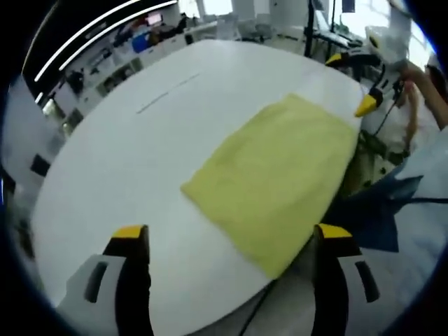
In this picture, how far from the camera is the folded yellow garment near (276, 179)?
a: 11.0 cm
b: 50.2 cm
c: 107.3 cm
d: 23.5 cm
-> d
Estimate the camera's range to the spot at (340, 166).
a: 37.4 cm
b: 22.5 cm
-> b
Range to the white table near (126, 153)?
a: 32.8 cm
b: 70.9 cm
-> a
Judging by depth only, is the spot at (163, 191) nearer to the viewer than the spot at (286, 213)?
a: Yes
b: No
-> b
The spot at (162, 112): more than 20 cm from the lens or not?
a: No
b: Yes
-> b
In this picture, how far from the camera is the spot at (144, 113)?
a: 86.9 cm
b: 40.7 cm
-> b
